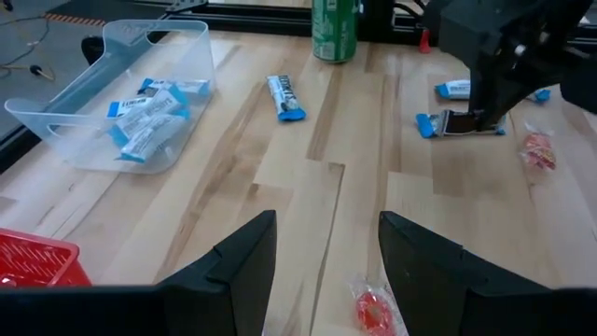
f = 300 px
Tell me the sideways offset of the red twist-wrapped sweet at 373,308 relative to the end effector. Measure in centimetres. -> 4.2 cm right, more or less.
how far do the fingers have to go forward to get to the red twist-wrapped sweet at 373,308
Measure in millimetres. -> Looks like 73 mm.
